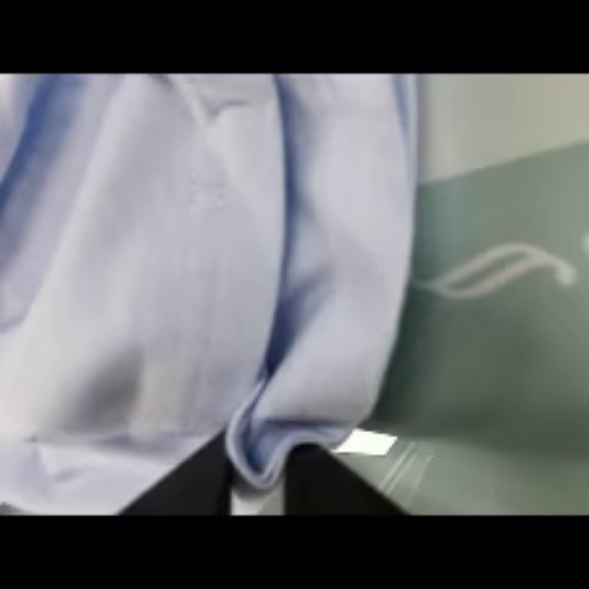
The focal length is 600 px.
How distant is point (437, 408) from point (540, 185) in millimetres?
57

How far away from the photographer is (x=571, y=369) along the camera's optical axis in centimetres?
11.8

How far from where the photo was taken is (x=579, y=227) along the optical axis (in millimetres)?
105

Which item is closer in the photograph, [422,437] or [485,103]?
[485,103]

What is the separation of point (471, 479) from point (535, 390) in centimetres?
3.3

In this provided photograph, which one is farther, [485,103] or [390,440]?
[390,440]

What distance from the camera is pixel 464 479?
148mm

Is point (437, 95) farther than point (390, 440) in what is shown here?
No

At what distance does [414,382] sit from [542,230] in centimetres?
4.6

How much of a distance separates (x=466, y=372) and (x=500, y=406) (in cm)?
1.0

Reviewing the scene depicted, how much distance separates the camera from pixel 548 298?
4.47 inches

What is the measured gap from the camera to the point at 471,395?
133 mm

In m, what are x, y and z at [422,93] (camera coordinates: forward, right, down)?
(0.107, 0.030, -0.042)

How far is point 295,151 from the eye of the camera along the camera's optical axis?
0.401ft

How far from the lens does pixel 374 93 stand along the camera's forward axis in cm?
11.0

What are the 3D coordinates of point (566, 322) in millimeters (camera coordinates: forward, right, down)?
(114, 59, -1)

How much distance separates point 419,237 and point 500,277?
1.7 cm

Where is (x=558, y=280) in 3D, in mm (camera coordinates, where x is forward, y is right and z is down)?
(111, 56, -9)

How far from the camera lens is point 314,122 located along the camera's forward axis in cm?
11.8

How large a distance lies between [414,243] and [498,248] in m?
0.02

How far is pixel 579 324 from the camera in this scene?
4.46 inches
